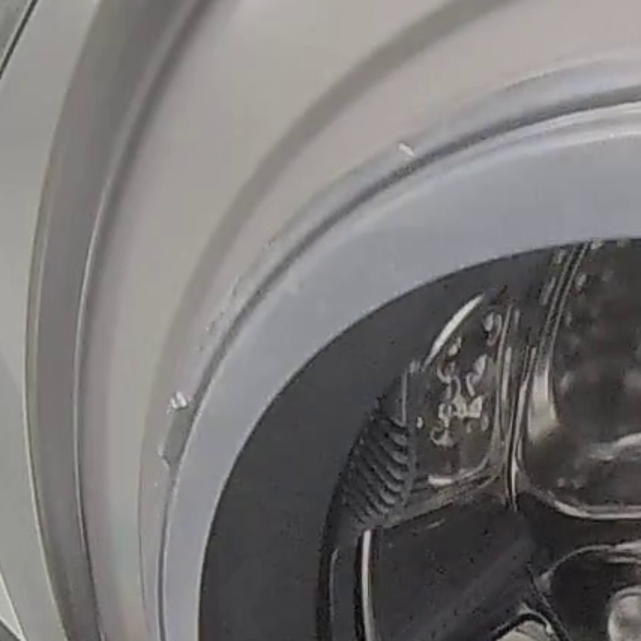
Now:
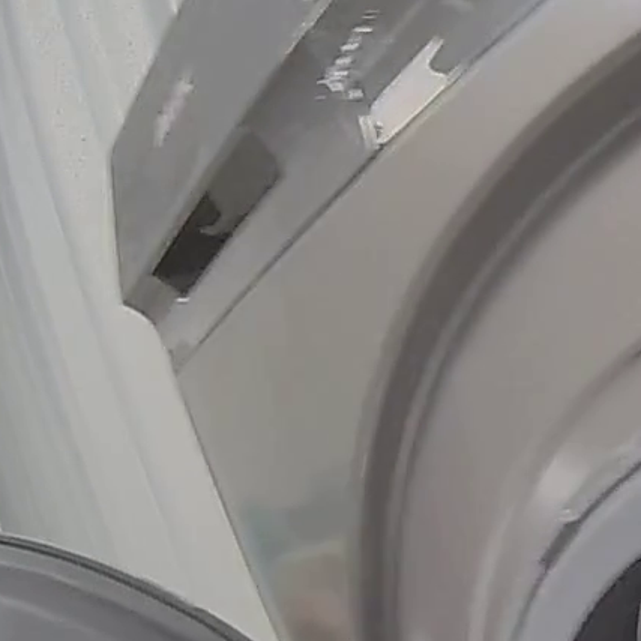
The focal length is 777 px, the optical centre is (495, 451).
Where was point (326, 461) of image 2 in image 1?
[13, 364]
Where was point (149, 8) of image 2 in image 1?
out of view
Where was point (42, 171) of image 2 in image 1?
out of view
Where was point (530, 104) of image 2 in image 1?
out of view
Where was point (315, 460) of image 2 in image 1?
[6, 364]
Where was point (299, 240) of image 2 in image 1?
out of view
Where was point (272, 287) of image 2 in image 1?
out of view
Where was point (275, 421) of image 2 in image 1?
out of view
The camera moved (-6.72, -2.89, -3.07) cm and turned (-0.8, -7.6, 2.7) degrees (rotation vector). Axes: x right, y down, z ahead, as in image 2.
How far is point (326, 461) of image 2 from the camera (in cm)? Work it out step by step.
Match in image 1: (13, 364)
Lens distortion: too large to triangulate
Depth ~ 28.3 cm
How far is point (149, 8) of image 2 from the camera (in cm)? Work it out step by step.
Match in image 1: out of view, so can't triangulate
Depth ~ 130.4 cm
